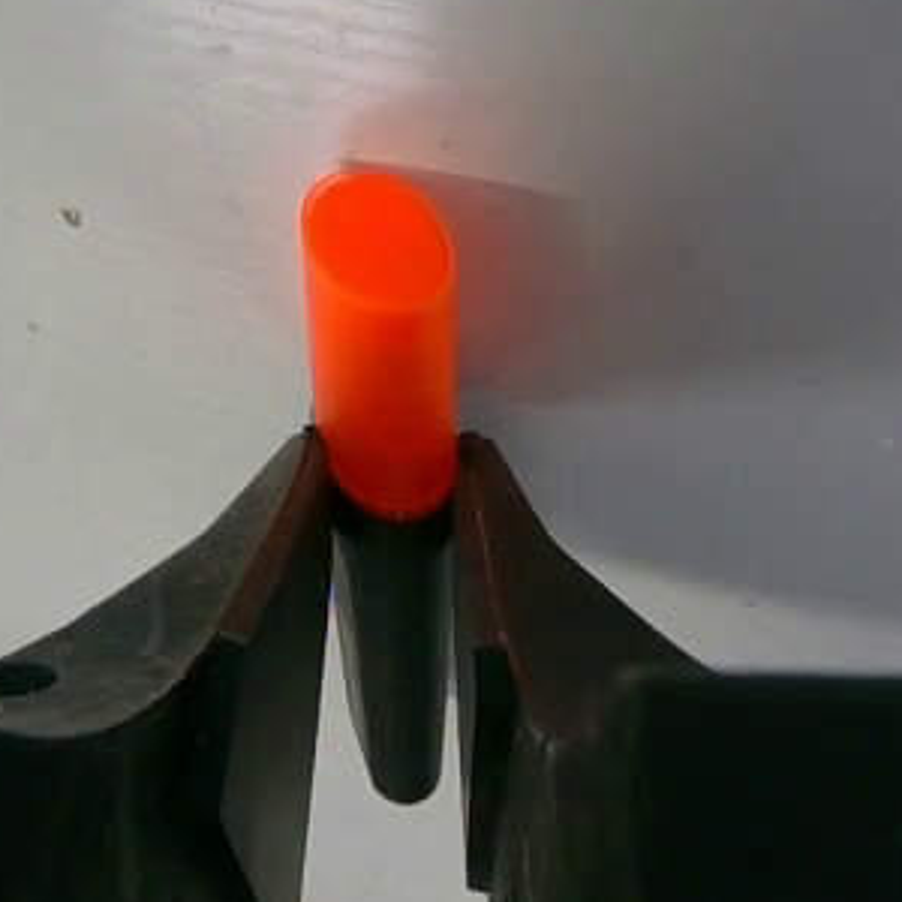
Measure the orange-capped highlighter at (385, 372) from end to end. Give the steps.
Real size ≈ 4.1 cm
Opposite edges: (373, 173), (395, 518)
Size in pixels = √((395 - 373)² + (518 - 173)²) = 346 px
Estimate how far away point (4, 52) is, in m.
0.136
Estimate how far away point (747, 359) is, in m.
0.142
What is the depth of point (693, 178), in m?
0.129
